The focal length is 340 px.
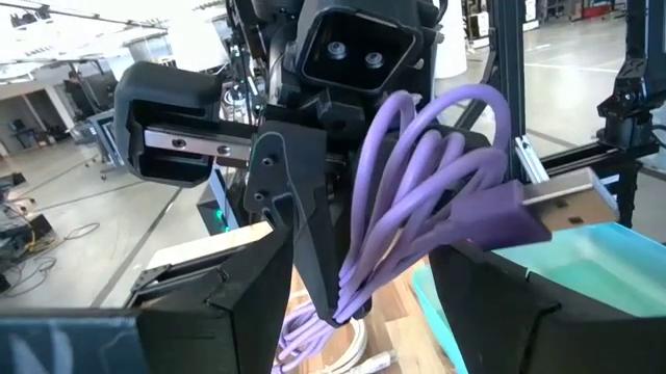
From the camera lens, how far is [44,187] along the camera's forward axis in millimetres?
4218

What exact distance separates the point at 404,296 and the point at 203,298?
1.496ft

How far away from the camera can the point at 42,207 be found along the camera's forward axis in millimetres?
3982

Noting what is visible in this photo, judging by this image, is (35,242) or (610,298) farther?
(35,242)

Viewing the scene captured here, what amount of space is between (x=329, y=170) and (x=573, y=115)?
358.8 cm

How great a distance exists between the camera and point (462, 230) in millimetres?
101

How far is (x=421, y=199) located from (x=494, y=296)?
0.04 m

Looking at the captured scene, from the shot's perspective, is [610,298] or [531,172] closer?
[610,298]

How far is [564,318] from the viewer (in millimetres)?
55

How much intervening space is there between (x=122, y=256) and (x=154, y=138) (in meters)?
3.24

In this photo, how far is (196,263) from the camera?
66.3 cm

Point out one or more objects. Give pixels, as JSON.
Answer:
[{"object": "cable", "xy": [427, 197]}]

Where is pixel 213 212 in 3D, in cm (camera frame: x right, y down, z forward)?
(-72.3, 13.6, 200.8)

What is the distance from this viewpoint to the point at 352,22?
13.8 cm

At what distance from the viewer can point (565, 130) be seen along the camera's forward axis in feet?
9.22

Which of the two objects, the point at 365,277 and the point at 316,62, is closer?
the point at 365,277

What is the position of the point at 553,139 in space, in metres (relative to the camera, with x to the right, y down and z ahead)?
(1.793, -0.411, 2.749)

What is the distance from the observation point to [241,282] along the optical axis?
70 mm
